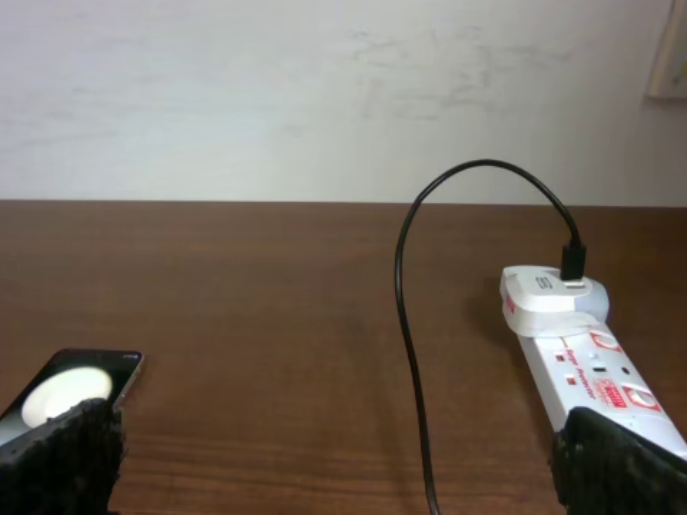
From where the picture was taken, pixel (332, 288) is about 17.5 inches away.
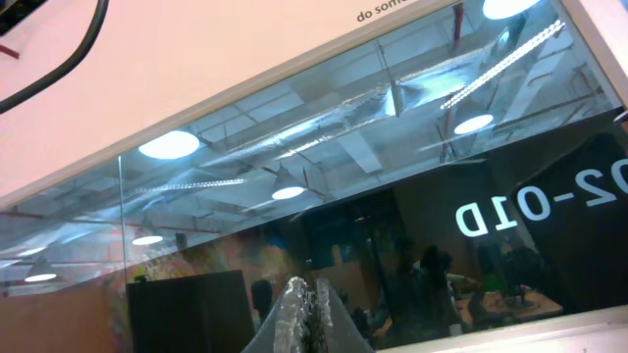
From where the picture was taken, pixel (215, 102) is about 45.4 inches away.
